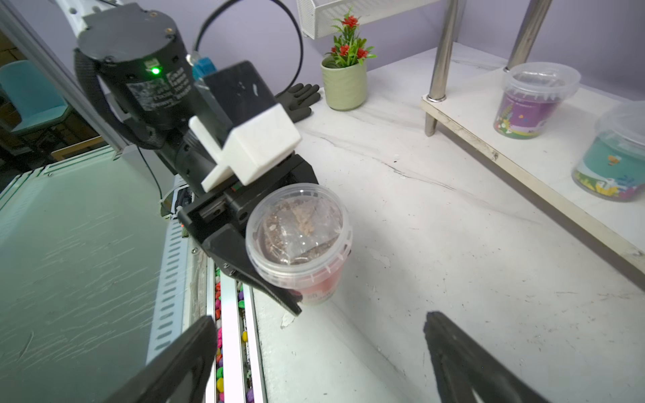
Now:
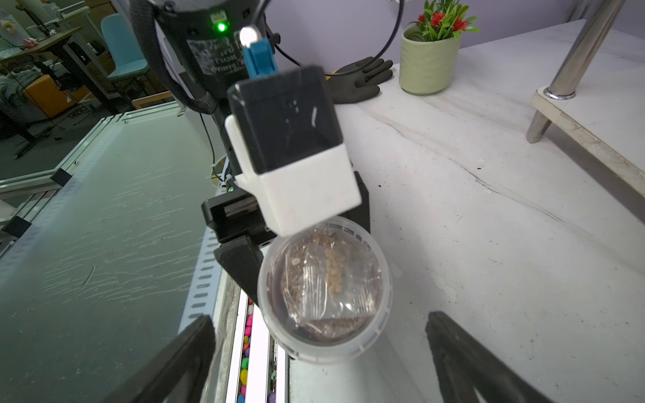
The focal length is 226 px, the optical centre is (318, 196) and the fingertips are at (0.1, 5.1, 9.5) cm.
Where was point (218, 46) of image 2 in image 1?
[155, 86]
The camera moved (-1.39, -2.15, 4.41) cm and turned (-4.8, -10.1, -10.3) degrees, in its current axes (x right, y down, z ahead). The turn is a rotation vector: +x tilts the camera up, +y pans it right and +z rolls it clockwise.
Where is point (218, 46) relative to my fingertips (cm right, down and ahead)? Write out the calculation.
Same point in image 1: (155, 86)
Lens distortion: small, but non-square pixels can throw off triangulation
Depth by eye ~ 12.0 cm
Right of the camera ~ -5.3 cm
Down from the camera ~ -7.4 cm
From the fingertips = (right, down, depth) - fingertips = (-5.3, -7.4, 12.0) - (0.1, 5.1, 9.5) = (-5.4, -12.5, 2.5) cm
Between the fingers? no
